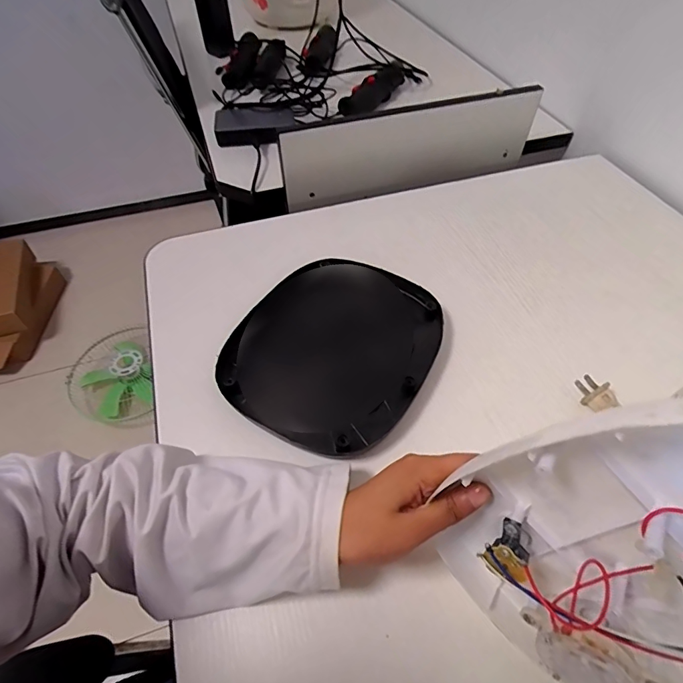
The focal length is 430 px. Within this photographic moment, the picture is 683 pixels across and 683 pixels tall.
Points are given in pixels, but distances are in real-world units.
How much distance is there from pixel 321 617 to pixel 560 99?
0.852 metres

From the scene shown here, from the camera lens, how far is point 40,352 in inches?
51.31

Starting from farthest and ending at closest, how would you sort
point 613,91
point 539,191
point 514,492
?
point 613,91, point 539,191, point 514,492

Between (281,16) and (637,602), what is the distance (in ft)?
4.006

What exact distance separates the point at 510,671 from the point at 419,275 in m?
0.369

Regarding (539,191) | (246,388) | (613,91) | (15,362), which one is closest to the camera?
(246,388)

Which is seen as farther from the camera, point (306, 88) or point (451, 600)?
point (306, 88)

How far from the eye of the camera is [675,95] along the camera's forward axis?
64.7 centimetres

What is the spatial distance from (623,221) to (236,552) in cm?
60.6

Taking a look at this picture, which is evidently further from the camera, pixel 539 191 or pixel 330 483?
pixel 539 191

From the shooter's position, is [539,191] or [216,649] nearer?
[216,649]

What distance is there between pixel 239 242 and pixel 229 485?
37.5 centimetres

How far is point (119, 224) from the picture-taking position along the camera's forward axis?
172.0 centimetres

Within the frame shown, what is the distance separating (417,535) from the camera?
0.263m

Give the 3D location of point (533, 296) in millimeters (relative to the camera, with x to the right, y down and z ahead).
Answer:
(217, -52, 487)

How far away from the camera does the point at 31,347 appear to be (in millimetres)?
1365

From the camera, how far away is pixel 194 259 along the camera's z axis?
23.20 inches

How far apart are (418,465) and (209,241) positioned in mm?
431

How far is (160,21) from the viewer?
101.1 centimetres

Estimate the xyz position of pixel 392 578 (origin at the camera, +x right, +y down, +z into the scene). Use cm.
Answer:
(3.7, 17.3, 31.3)

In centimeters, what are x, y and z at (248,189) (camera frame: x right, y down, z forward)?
(-13.2, -21.5, 60.8)

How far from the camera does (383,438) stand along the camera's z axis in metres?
0.375

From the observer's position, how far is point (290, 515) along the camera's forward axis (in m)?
0.281
